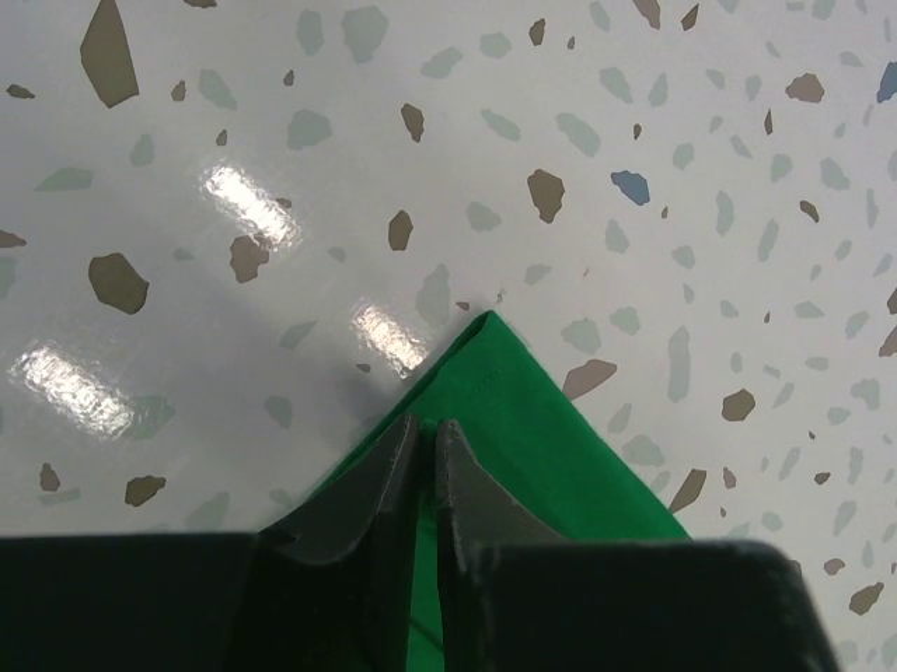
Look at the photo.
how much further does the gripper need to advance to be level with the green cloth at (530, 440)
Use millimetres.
Estimated 30 millimetres.
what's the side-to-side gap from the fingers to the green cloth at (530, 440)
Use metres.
Close to 0.036 metres to the right.
